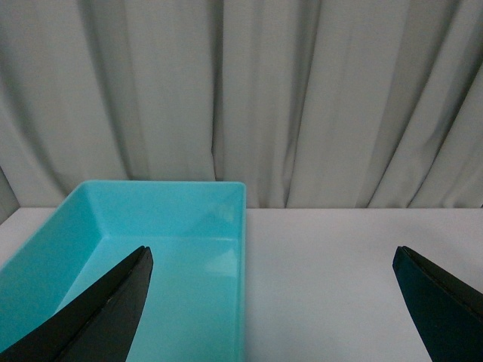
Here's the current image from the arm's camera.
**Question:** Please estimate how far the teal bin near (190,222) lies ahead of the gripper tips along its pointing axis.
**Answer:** about 29.7 centimeters

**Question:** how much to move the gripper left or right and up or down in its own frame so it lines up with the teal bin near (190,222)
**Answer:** left by 8.7 centimeters / down by 21.3 centimeters

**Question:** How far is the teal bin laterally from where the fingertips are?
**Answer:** left by 8.7 centimeters

